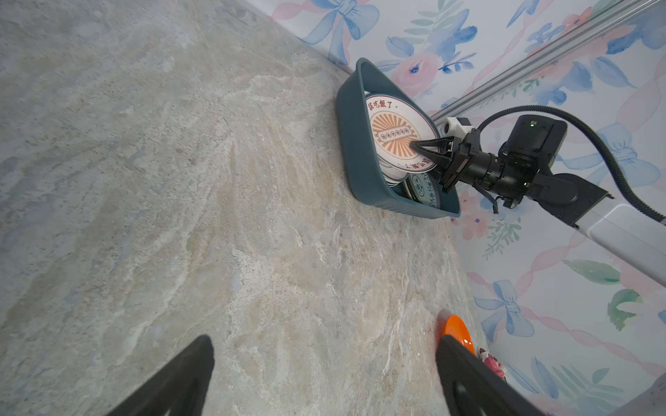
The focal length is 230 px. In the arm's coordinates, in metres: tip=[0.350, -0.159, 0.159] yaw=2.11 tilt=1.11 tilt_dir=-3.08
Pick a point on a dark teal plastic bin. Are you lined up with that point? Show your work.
Dark teal plastic bin: pixel (371, 189)
Spot straight below the gripper: (209, 338)
Error right in the image ≈ 0.182 m
Error up in the image ≈ 0.186 m
Image right, in the arm's axes = (cos(yaw), sin(yaw)) = (cos(2.11), sin(2.11)) = (-0.513, 0.858)
Image up, in the arm's axes = (-sin(yaw), cos(yaw)) = (-0.858, -0.513)
Move = error right × image right + error up × image up = 0.182 × (-0.513, 0.858) + 0.186 × (-0.858, -0.513) = (-0.253, 0.061) m
New position = tip + move = (0.350, -0.159) + (-0.253, 0.061) = (0.097, -0.098) m
Distance to move = √((-0.253)² + 0.061²) = 0.260 m
Lined up (within 0.02 m)? 0.260 ≥ 0.02, so no
